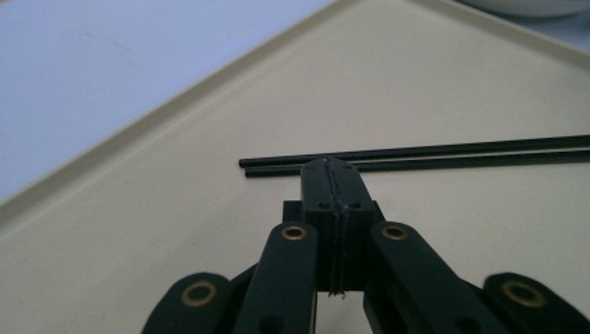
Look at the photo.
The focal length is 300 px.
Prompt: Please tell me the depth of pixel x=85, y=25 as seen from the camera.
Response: Approximately 0.246 m.

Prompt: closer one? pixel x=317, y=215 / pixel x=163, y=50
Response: Pixel x=317, y=215.

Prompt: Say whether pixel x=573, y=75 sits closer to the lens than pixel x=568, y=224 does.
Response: No.

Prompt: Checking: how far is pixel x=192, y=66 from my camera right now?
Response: Approximately 0.219 m.

